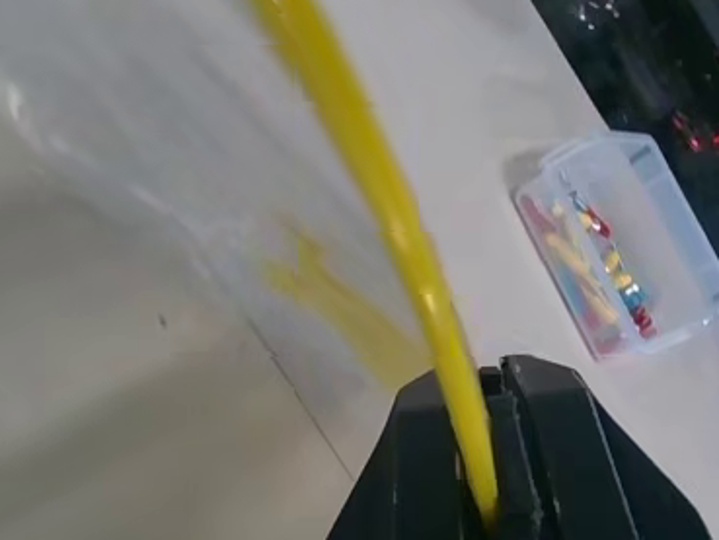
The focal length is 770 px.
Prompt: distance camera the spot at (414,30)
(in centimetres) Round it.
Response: 35

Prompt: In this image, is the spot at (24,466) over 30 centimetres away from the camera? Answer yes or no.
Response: no

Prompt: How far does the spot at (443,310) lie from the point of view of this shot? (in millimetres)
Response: 65

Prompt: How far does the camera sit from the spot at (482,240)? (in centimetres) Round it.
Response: 30

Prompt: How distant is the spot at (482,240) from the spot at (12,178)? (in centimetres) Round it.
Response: 19

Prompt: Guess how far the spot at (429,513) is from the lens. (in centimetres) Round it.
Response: 6

